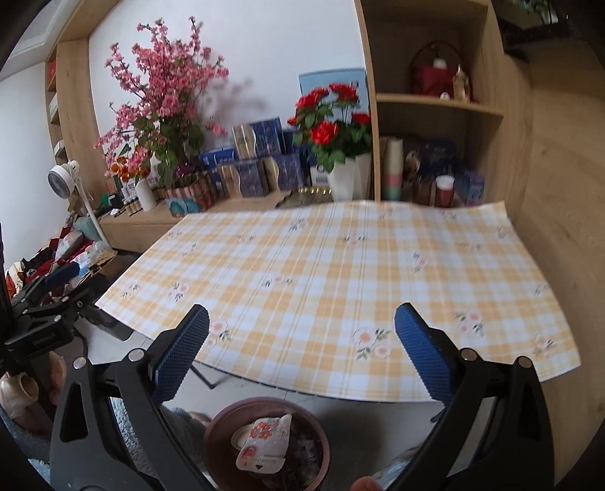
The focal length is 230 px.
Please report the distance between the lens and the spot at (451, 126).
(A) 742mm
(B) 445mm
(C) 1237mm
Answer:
A
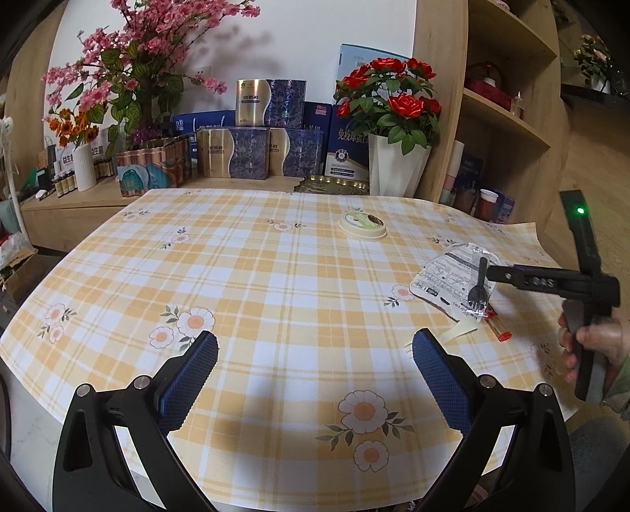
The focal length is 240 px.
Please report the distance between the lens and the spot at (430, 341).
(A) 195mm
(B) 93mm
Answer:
B
